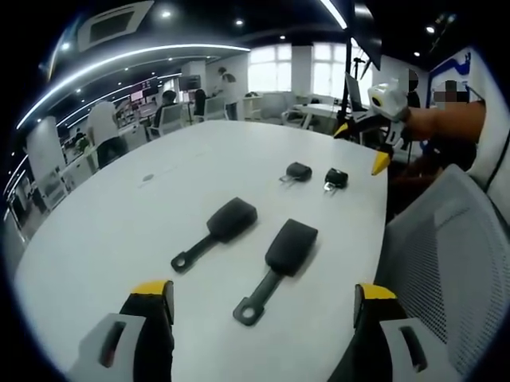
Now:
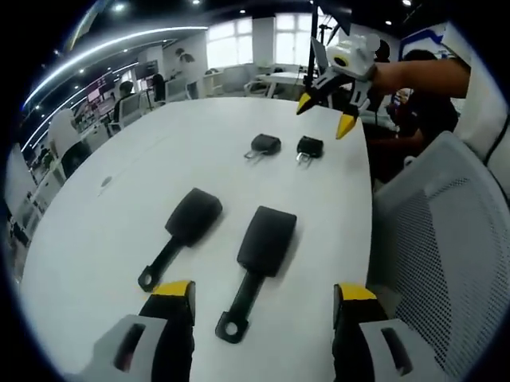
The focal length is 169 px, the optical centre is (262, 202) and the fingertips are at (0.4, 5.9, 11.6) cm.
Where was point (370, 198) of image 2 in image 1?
[383, 227]
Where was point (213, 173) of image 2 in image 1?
[251, 189]
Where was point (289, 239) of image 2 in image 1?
[309, 248]
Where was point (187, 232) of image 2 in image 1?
[224, 231]
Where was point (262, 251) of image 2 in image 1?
[286, 254]
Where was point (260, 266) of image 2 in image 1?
[282, 265]
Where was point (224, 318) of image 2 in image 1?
[243, 303]
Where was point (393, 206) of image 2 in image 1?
[401, 233]
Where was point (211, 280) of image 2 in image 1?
[238, 271]
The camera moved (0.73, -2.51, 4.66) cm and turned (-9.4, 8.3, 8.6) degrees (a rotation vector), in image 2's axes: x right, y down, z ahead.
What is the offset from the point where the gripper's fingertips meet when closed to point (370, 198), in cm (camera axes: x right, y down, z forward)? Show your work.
Same point in image 1: (383, 227)
Lens distortion: too large to triangulate
Depth ≈ 25.2 cm
Right of the camera ≈ 19.1 cm
Down from the camera ≈ -0.7 cm
From the fingertips = (right, down, depth) − fingertips = (19.1, -0.7, 25.2) − (0.4, 5.9, 11.6) = (18.7, -6.6, 13.6) cm
Would closing now pinch that exact spot? no
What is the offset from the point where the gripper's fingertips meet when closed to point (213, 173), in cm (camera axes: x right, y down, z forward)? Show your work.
Same point in image 1: (251, 189)
Lens distortion: small
Corrected for the turn = (251, 189) rotated by (9.4, -8.3, -8.6) degrees = (221, 164)
Shift in y = 164 − 173 = -9 px, too small to triangulate
Depth ≈ 29.7 cm
Right of the camera ≈ -9.0 cm
Down from the camera ≈ -5.3 cm
From the fingertips = (right, down, depth) − fingertips = (-9.0, -5.3, 29.7) − (0.4, 5.9, 11.6) = (-9.4, -11.2, 18.1) cm
Would closing now pinch that exact spot? no
